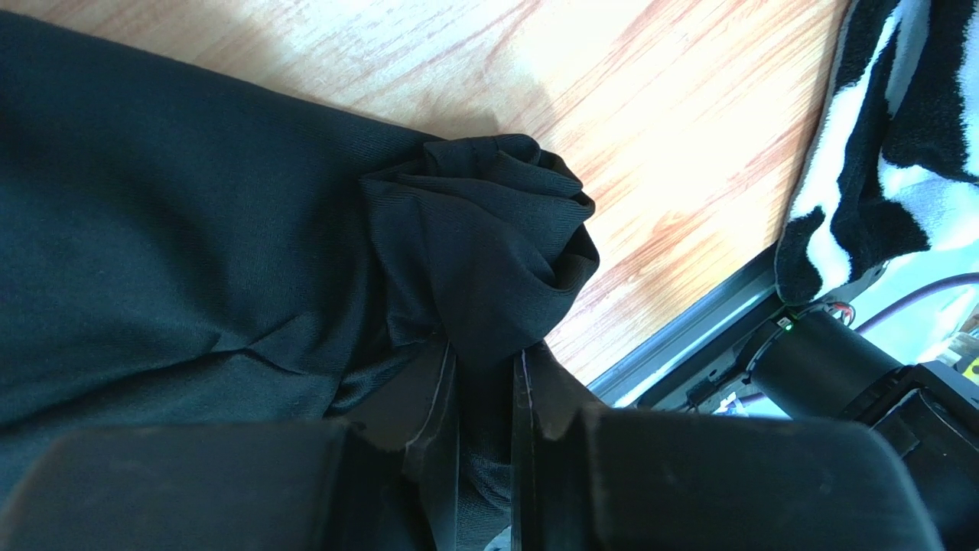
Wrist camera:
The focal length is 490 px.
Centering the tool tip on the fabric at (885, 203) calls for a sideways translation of two hundred twenty-four millimetres right.
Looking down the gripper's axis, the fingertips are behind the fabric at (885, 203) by one hundred twenty-one millimetres.
